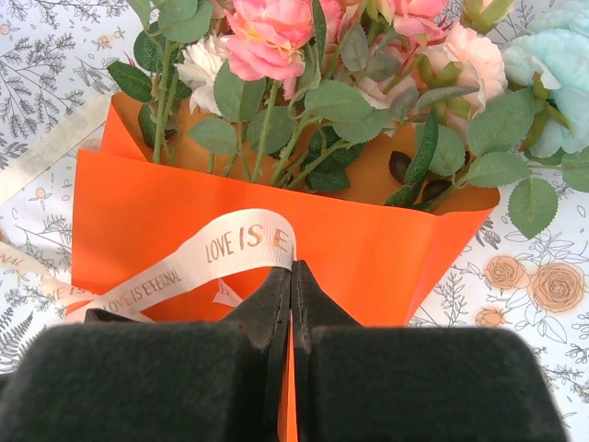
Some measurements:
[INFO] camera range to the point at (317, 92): 21.1 cm
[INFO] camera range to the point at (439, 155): 24.8 cm
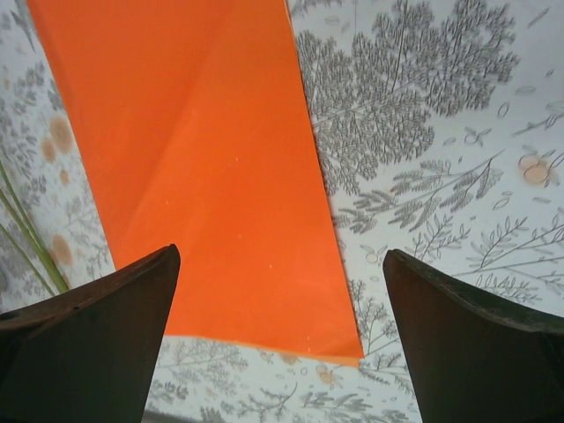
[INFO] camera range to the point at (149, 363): 11.8 cm
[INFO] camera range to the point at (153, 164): 32.4 cm
